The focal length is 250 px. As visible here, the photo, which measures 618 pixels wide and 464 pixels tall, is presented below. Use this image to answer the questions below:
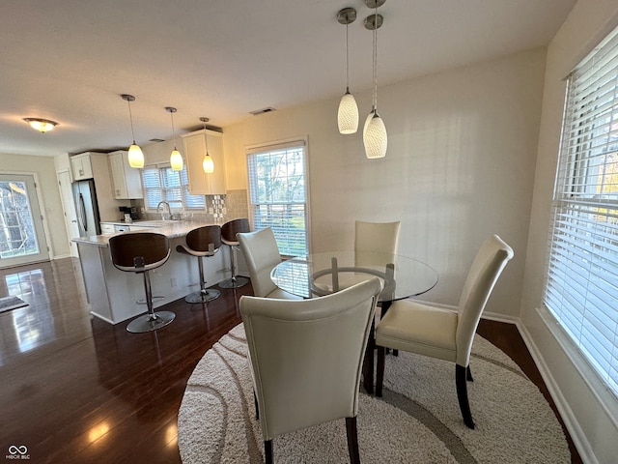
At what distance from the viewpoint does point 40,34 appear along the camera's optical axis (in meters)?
1.66

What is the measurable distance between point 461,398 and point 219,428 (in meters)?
1.37

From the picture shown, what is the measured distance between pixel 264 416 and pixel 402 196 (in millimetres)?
2409

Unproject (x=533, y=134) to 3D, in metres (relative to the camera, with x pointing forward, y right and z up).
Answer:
(2.17, 1.94, 0.84)

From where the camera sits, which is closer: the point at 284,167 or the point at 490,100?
the point at 490,100

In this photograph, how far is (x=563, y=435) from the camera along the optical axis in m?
1.33

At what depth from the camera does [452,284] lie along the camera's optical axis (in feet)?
8.71

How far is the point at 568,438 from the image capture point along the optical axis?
4.34 ft

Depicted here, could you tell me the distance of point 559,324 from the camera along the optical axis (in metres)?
1.67

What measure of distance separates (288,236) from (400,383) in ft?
7.69

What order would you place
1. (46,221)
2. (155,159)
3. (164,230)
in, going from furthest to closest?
(46,221)
(155,159)
(164,230)

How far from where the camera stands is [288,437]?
1.38 metres

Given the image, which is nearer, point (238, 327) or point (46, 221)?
point (238, 327)

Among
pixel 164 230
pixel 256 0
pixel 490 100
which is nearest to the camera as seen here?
pixel 256 0

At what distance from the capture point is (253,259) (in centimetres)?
208

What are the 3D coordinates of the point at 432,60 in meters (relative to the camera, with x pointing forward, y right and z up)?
(2.21, 1.09, 1.51)

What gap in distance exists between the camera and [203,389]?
174cm

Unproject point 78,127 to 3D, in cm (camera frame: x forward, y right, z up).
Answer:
(369, -339, 154)

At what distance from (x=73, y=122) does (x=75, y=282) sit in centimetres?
251

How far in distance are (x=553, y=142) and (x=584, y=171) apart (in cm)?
42

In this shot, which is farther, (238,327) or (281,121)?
(281,121)

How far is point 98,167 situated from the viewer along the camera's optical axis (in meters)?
5.25

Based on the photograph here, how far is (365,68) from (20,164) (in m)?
7.39
